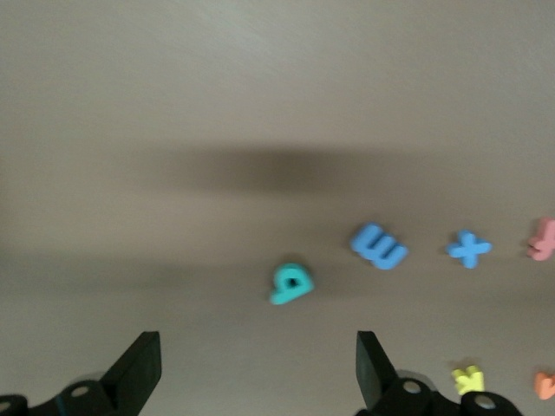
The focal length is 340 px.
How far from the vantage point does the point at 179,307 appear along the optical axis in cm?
26.3

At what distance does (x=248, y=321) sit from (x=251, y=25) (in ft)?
0.70

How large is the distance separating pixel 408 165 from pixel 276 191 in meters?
0.10

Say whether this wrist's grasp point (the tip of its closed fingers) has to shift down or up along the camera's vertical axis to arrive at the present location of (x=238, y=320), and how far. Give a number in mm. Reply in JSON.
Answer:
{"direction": "down", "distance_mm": 25}

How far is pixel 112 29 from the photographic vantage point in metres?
0.20

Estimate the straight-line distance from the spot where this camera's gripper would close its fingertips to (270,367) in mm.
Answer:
144

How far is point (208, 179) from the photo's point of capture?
23.0 cm

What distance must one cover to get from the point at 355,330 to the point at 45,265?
0.805 feet

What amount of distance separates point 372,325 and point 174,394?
0.599ft

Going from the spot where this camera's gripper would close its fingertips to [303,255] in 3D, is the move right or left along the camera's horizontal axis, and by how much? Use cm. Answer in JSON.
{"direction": "right", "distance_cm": 2.8}

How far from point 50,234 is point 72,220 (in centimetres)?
2.0

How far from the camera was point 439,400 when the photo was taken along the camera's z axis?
103 millimetres

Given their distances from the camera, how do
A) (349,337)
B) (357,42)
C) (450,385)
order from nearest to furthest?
(357,42) < (349,337) < (450,385)

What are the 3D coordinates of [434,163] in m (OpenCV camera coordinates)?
(0.108, -0.034, 0.235)

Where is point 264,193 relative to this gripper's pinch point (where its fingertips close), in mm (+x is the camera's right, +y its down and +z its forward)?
(-1, -75, 72)

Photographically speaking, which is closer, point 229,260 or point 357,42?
point 357,42

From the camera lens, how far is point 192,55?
204 millimetres

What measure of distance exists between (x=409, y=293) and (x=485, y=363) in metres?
0.11

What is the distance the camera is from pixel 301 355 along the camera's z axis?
0.29 m

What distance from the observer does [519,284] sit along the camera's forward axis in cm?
27.4

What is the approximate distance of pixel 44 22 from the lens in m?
0.19

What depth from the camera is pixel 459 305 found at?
27.7 centimetres

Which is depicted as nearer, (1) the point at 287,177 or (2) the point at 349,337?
(1) the point at 287,177

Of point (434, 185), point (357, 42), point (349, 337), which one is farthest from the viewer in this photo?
point (349, 337)

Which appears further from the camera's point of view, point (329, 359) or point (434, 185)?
point (329, 359)

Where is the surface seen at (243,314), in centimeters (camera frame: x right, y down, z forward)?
(-3.0, 8.2, 26.8)

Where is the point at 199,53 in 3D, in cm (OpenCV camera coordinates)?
(-4.9, -9.7, 20.4)
